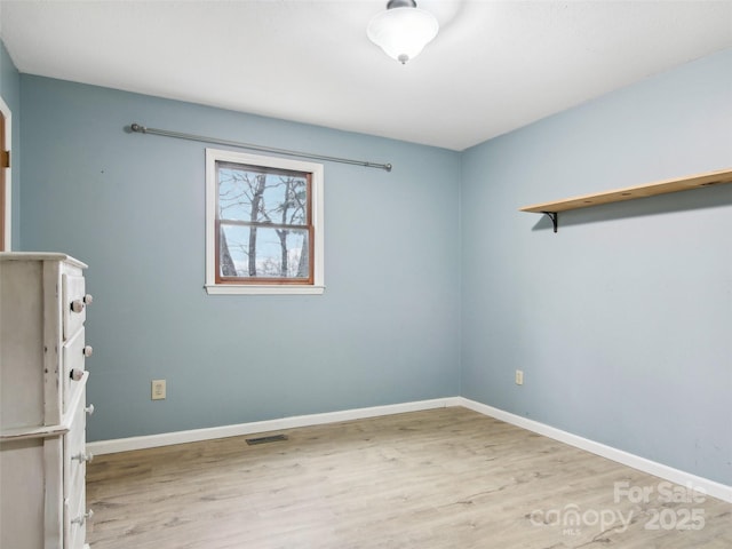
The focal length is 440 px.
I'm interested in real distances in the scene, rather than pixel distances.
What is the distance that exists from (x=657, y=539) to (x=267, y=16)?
302 centimetres

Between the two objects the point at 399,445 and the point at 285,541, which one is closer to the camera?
the point at 285,541

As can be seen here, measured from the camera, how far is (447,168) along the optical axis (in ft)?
13.8

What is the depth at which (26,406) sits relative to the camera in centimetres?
118

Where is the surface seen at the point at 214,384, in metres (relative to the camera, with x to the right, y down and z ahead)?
(-1.11, 0.81, 3.21)

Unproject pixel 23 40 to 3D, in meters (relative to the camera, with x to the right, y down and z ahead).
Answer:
(-1.84, -1.26, 2.35)

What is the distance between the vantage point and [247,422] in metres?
3.30

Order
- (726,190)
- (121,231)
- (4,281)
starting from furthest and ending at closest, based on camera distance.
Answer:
(121,231) → (726,190) → (4,281)

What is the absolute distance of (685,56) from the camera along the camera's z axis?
2.46 m

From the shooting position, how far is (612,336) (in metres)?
2.90

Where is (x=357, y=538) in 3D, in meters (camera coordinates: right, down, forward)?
(-0.04, 1.17, 1.94)

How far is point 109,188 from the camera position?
2.92 metres

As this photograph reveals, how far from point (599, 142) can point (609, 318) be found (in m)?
1.20

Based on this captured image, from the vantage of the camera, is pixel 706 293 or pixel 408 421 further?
pixel 408 421

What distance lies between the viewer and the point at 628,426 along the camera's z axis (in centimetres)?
278

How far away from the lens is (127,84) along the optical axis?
113 inches

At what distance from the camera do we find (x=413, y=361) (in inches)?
157

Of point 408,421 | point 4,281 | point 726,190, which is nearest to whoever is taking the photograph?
point 4,281

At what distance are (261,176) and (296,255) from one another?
2.25 feet

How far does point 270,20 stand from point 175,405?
8.27 feet

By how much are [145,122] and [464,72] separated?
2163 mm

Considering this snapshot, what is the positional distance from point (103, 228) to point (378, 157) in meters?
2.21
